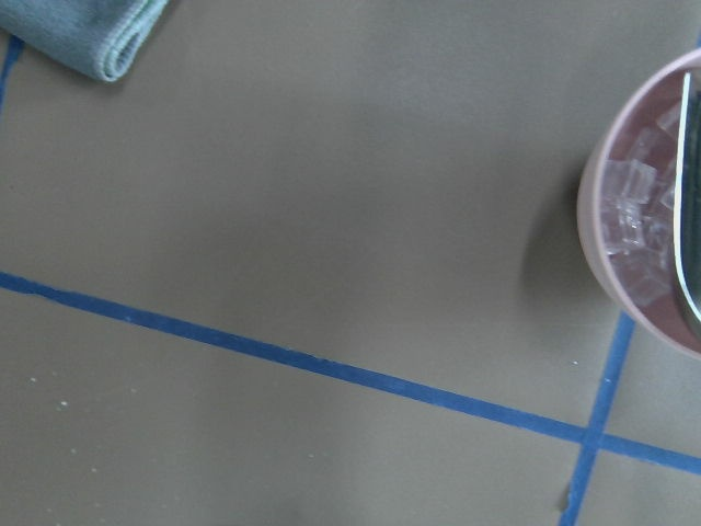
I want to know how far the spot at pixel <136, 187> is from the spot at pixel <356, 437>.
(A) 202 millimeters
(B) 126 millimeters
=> (A) 202 millimeters
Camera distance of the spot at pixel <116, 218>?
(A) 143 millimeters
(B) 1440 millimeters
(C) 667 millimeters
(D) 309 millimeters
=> (D) 309 millimeters
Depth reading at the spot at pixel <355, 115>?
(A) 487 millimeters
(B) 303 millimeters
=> (B) 303 millimeters
